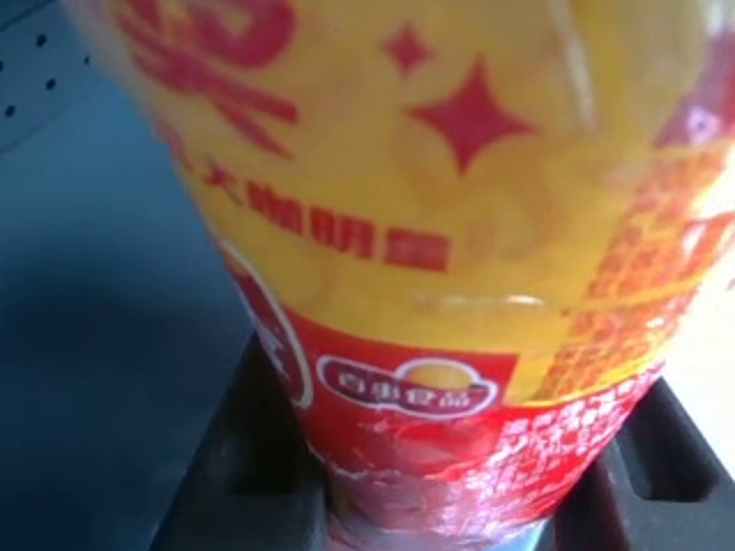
Between the spot at 97,310 and the spot at 134,153, the nearer to the camera turns out to be the spot at 97,310.
Of the spot at 24,224 and the spot at 17,489, the shallower in depth is the spot at 17,489.
Measured from the camera, the spot at 21,427 is 10 in away.
Looking through the camera, the spot at 104,420 is about 10 in away.
Looking through the camera, the spot at 104,358 is about 11 in away.
The actual distance between the spot at 21,427 and the spot at 17,489 is close to 1 in.
